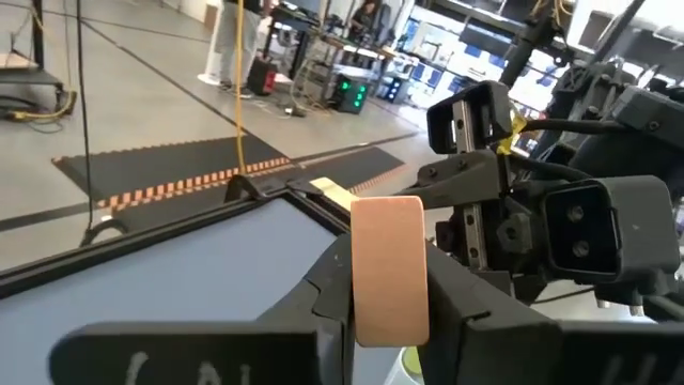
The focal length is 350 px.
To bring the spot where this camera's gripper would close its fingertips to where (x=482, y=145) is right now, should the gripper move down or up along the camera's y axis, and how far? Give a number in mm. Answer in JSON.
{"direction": "up", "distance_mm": 50}

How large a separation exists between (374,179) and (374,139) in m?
1.07

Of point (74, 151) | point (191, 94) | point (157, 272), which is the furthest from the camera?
point (191, 94)

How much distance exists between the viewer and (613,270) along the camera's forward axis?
0.525 feet

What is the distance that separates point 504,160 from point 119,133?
8.349 ft

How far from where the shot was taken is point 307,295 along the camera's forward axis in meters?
0.07

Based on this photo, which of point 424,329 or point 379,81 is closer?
point 424,329

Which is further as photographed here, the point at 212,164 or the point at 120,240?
the point at 212,164

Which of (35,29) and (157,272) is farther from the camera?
(35,29)

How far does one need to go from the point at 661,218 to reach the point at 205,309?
1.376ft

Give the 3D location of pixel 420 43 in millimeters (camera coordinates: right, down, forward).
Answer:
(1053, -2122, 4796)

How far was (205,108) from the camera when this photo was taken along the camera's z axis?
3.02m

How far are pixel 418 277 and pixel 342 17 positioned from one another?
4.81 metres

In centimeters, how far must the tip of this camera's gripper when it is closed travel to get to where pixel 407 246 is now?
3.4

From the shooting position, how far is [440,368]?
7.0 centimetres

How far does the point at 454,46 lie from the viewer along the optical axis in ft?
15.42

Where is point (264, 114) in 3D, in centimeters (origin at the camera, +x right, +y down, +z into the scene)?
(-78.4, -79.1, 338.1)

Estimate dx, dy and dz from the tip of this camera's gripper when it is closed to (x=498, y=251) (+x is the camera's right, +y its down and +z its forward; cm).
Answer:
(7.9, 1.3, 9.0)

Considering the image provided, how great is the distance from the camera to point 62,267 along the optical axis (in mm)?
372

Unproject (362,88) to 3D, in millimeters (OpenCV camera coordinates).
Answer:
(227, -1358, 4366)

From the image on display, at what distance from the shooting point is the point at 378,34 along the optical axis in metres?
4.67

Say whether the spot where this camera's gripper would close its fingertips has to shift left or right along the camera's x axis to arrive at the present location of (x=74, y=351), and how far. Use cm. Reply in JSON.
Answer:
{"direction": "left", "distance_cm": 3.8}

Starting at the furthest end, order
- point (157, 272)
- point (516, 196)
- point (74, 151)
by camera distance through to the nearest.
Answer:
point (74, 151) > point (157, 272) > point (516, 196)

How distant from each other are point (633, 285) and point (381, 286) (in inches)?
6.24

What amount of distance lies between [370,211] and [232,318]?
0.39 m

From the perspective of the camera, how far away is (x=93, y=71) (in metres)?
2.82

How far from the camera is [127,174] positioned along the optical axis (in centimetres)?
188.6
